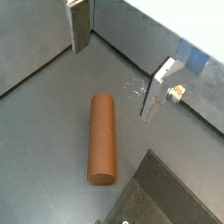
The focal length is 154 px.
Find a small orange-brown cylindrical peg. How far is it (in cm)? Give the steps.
Location: (102, 140)
Edges: (89, 139), (114, 139)
Size in the image = 114 - 89 = 25 px
True size ≈ 3.7 cm
Distance = focal length * true size / size in the image = 154 * 3.7 / 25 = 22.8 cm
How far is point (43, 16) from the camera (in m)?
0.323
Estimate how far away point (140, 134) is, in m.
0.262
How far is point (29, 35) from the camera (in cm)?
31.1
